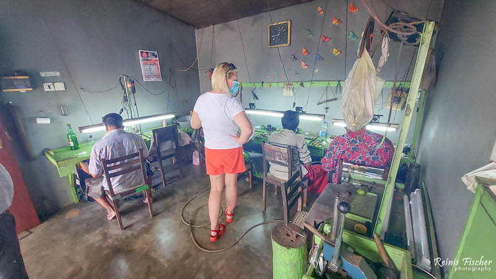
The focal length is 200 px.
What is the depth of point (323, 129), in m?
3.986
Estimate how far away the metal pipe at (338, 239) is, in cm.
104.3
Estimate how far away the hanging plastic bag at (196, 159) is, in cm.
462.5
